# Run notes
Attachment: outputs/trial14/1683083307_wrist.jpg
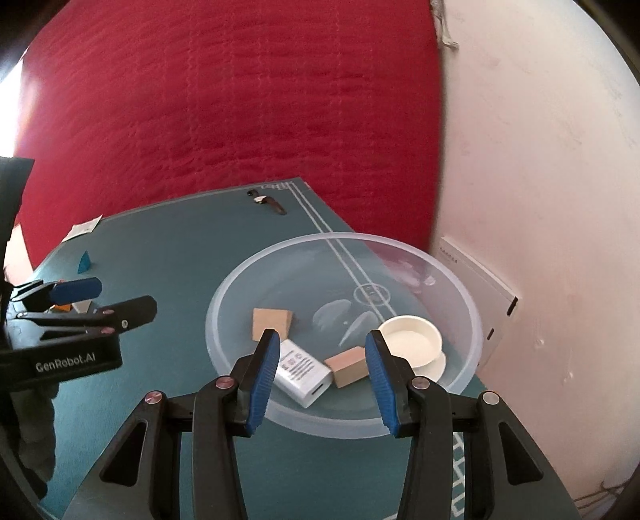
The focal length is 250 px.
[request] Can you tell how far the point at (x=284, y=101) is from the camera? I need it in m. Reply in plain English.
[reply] Maybe 0.550 m.
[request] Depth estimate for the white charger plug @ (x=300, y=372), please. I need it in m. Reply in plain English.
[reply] Roughly 0.150 m from the viewpoint.
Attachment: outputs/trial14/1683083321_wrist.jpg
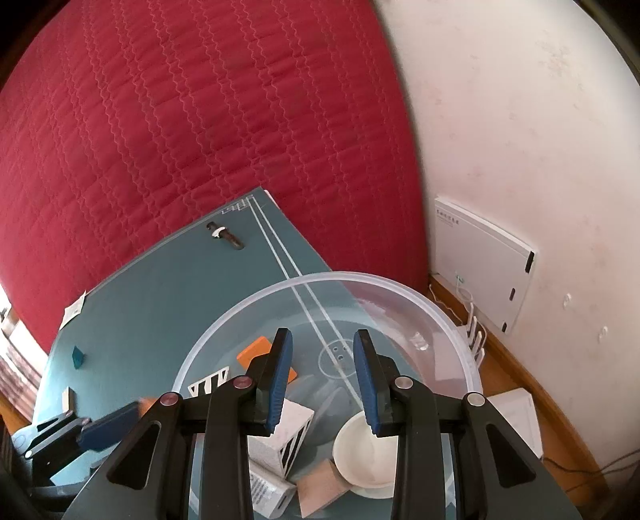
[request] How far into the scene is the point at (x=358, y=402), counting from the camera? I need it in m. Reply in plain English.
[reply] The point at (x=358, y=402) sits about 0.157 m away.
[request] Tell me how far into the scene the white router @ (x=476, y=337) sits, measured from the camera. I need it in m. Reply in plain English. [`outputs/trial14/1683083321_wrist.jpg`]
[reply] 0.729 m, roughly.
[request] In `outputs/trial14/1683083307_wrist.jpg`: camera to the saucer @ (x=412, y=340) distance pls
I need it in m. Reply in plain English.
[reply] Maybe 0.175 m.
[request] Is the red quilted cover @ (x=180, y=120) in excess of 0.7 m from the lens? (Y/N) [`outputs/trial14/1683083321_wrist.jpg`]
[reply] N
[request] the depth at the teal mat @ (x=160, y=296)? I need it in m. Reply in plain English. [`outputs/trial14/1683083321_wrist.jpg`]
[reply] It's roughly 0.347 m from the lens.
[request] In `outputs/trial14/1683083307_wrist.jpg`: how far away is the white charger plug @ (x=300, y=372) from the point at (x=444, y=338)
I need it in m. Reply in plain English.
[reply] Just about 0.129 m.
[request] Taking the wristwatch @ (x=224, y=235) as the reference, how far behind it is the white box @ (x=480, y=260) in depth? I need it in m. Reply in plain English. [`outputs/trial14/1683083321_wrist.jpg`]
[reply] Roughly 0.256 m.
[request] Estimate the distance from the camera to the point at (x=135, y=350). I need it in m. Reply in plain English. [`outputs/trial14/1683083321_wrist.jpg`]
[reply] Estimated at 0.262 m.
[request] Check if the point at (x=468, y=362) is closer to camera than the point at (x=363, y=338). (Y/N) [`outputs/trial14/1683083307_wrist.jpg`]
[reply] Y
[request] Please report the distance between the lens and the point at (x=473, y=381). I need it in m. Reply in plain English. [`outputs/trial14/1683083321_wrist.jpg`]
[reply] I'd estimate 0.113 m.
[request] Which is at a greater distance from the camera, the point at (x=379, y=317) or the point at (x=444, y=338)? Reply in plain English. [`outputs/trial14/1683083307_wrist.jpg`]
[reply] The point at (x=379, y=317) is deeper.
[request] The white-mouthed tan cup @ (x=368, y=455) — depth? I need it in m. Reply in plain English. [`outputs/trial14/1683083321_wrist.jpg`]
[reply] Roughly 0.112 m.
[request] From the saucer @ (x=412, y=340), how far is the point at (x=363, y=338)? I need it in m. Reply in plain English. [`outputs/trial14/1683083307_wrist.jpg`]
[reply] 0.043 m or so.
